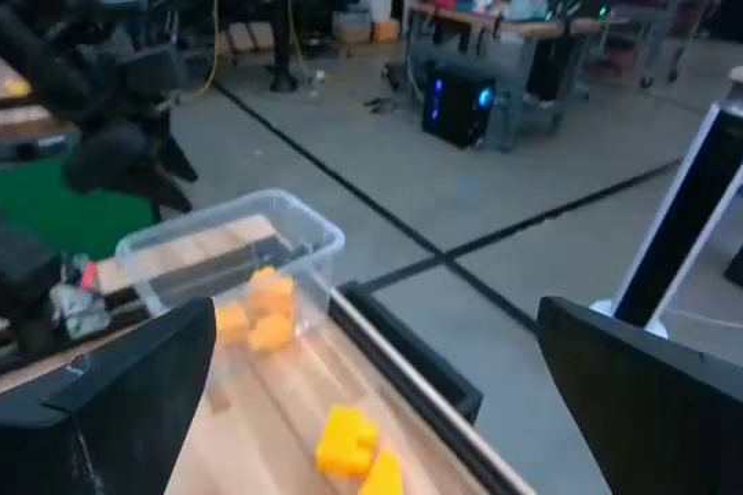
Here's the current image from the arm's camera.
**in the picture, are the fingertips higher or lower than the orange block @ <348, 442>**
higher

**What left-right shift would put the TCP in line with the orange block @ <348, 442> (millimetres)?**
left by 8

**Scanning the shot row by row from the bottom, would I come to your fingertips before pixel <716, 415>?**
no

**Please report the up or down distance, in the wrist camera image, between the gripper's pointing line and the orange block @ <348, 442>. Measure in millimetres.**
down by 316

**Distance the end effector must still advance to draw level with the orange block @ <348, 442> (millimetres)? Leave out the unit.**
283

